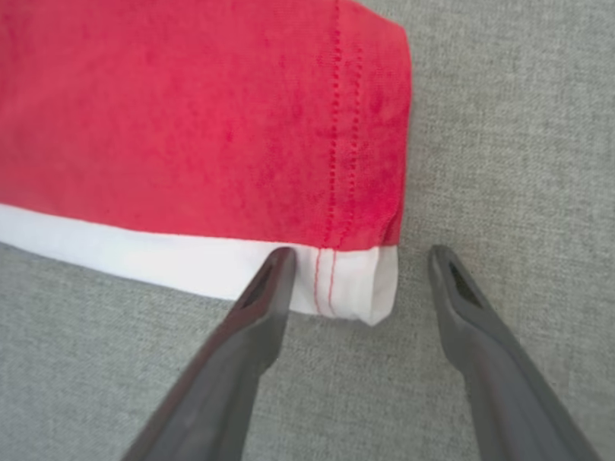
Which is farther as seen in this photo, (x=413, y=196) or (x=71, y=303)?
(x=71, y=303)

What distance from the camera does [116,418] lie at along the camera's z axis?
116mm

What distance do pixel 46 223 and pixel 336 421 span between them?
0.101 meters

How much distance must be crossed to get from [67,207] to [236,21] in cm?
7.0

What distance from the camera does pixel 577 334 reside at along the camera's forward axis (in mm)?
81

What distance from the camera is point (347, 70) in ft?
0.272

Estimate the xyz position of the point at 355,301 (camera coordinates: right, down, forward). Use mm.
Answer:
(12, 17, 91)

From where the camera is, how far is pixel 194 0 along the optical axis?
93mm

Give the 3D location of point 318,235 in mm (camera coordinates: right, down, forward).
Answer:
(3, 1, 93)

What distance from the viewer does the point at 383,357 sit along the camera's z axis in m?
0.094

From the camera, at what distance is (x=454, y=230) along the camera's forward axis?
93 mm

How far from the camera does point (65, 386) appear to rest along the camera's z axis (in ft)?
0.401

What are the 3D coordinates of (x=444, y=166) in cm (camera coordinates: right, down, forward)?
(3.7, -1.7, 9.5)

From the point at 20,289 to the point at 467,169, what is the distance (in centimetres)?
14.1

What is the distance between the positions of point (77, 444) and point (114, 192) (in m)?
0.075

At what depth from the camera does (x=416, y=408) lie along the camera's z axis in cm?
9.1

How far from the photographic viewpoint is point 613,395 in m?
0.077

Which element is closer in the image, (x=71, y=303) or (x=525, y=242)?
(x=525, y=242)

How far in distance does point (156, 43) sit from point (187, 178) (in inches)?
1.35

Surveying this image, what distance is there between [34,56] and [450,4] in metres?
0.116

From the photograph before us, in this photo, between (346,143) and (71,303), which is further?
(71,303)
